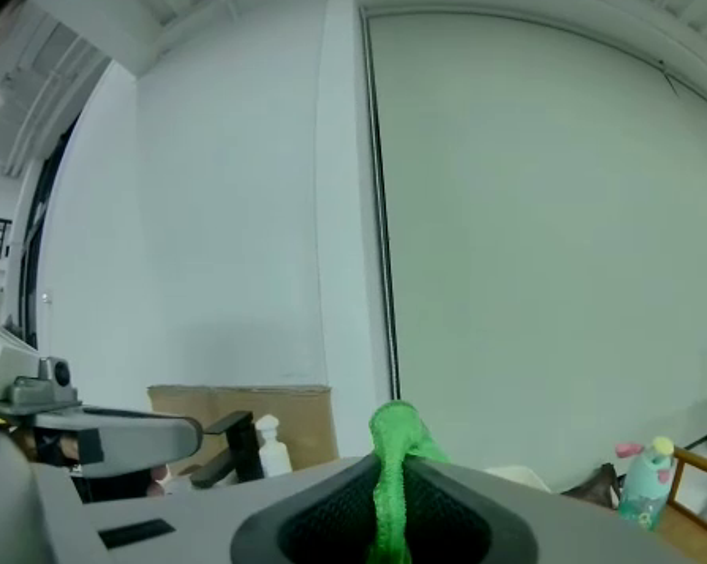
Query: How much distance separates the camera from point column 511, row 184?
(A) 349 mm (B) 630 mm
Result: (B)
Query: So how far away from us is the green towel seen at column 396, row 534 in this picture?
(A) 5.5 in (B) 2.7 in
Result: (B)
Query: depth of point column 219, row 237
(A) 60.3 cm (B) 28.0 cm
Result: (A)
